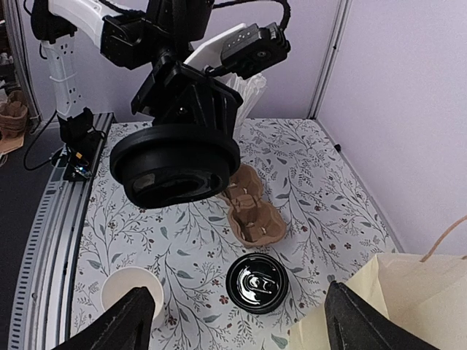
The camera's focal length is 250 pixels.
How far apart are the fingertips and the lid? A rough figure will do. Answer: 11 in
